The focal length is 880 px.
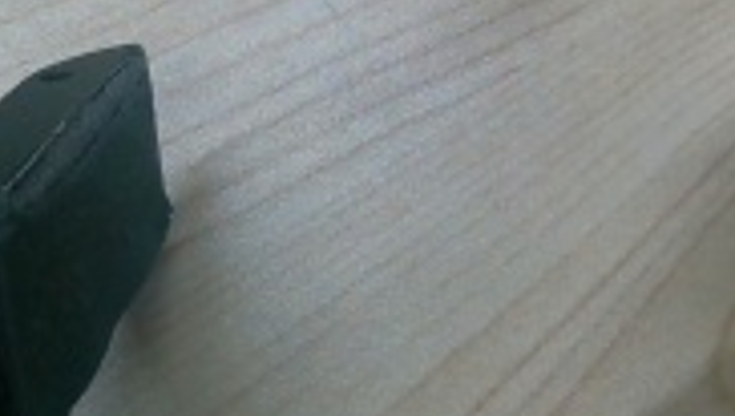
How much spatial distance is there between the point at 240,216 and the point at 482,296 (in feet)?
0.098

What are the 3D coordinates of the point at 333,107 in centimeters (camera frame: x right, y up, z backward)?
(-0.4, 1.3, -10.9)

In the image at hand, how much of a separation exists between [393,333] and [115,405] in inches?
1.23

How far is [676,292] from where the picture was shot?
9.9 centimetres

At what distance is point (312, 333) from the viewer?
101 mm

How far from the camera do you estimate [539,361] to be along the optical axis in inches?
3.87

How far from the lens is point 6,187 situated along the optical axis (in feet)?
0.222

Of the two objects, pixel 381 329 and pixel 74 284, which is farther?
pixel 381 329

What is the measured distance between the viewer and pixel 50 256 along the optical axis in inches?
2.83

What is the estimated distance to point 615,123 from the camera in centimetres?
10.6

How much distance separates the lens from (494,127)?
10.7 centimetres

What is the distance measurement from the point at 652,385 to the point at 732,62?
0.042m

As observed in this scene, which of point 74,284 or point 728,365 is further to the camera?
point 728,365

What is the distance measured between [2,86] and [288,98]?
3.6 centimetres

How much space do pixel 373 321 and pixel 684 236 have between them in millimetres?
38

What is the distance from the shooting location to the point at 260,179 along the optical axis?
0.107 metres

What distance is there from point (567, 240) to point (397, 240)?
0.020m

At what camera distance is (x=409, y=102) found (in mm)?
109

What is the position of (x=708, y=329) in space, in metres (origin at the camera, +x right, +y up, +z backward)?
(0.039, -0.014, -0.098)

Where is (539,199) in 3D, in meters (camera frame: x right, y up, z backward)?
(0.021, 0.001, -0.104)
